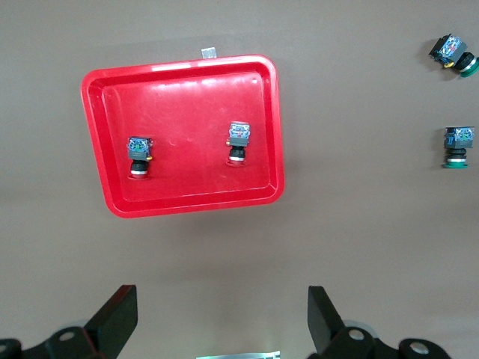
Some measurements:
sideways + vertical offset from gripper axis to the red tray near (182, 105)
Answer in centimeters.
It's 9.7 cm to the left and 16.9 cm up in the gripper's frame.
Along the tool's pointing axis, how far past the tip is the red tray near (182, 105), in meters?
The red tray near (182, 105) is 0.370 m ahead.
